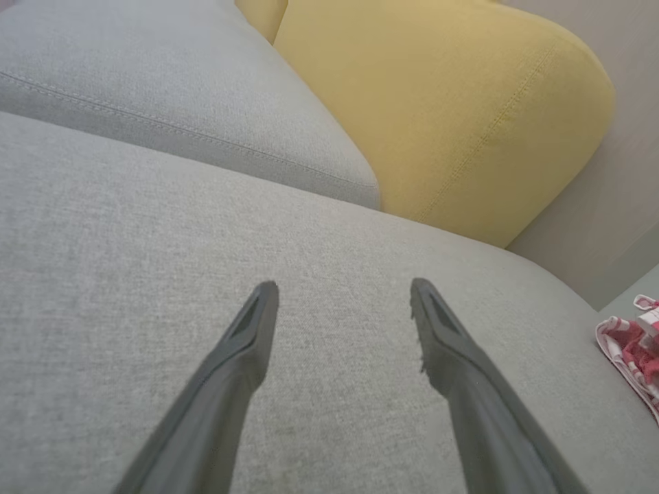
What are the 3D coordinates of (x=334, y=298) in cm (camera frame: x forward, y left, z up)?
(18.8, -0.3, -2.9)

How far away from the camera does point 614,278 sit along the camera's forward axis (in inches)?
25.55

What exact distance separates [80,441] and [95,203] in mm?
119

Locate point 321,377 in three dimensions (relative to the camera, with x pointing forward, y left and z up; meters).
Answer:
(0.142, 0.003, -0.056)

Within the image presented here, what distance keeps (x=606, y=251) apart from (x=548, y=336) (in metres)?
0.444

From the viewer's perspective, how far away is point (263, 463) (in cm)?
10.6

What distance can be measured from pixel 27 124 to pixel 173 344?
0.641 ft

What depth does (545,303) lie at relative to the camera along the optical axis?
36.7 centimetres

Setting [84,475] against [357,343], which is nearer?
[84,475]

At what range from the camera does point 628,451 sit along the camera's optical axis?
21.2 centimetres

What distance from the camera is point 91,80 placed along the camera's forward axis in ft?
1.149

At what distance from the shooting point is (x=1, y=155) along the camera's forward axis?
17.0 centimetres

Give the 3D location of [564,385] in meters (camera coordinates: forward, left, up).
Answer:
(0.233, -0.174, -0.103)

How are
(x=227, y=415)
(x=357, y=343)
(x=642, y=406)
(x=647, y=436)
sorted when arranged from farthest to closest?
(x=642, y=406), (x=647, y=436), (x=357, y=343), (x=227, y=415)

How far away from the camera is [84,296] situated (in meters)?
0.124

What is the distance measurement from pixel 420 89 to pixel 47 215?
60.1 centimetres

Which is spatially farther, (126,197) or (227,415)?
(126,197)

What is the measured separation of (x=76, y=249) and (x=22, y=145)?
10.0 cm

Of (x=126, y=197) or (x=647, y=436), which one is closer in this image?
(x=126, y=197)

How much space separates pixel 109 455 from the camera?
0.296 feet

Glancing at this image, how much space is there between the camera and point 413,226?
379 millimetres

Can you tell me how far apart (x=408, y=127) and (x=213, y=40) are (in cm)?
38.4

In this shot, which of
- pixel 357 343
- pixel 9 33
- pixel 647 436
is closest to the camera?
pixel 357 343
